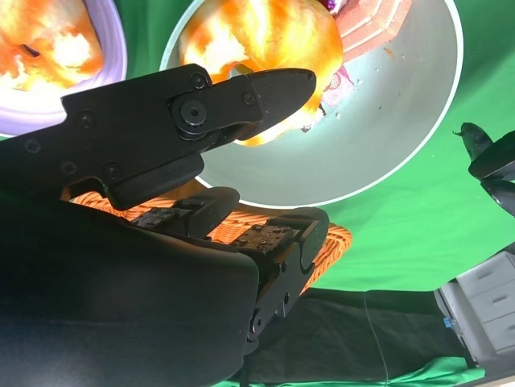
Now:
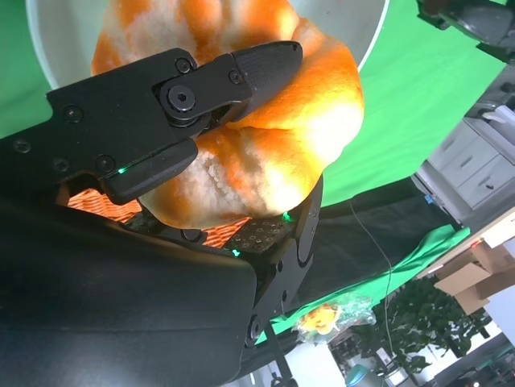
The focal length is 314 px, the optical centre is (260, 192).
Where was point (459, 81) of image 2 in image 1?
[494, 220]
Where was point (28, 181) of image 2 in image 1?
on the gripper
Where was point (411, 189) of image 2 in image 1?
[431, 306]
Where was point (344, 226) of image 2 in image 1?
[351, 317]
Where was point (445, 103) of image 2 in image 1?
[477, 235]
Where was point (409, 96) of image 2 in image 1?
[443, 217]
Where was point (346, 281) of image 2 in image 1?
[337, 375]
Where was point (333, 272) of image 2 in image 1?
[327, 361]
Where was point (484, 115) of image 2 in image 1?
out of view
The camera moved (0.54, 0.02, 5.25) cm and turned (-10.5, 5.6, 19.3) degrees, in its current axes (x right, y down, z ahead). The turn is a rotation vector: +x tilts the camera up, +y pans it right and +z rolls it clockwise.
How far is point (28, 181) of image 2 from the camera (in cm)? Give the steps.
In image 1: it moves with the camera, so can't triangulate
Depth by eye ≈ 6.0 cm
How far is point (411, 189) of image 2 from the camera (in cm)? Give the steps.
In image 1: (431, 306)
Lens distortion: small
Corrected for the turn = (431, 306) rotated by (10.5, -5.6, -19.3) degrees = (405, 189)
Disparity in x = 405 − 411 = -6 px, too small to triangulate
Depth by eye ≈ 119.2 cm
